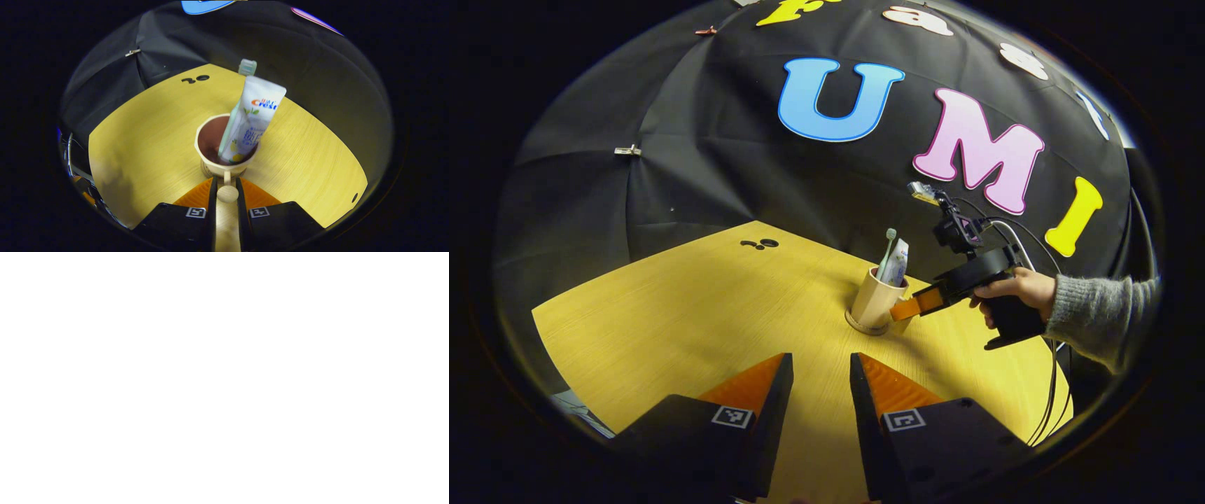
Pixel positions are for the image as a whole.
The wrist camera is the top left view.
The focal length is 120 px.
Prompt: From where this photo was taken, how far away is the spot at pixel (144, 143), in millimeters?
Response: 245

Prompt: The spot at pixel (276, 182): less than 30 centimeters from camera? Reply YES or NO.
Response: YES

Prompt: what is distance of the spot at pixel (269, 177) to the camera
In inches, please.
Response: 7.8

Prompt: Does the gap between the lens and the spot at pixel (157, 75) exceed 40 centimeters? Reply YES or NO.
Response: YES

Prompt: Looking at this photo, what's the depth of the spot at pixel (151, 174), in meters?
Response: 0.197

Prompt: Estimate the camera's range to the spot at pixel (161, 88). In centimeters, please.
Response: 40.5

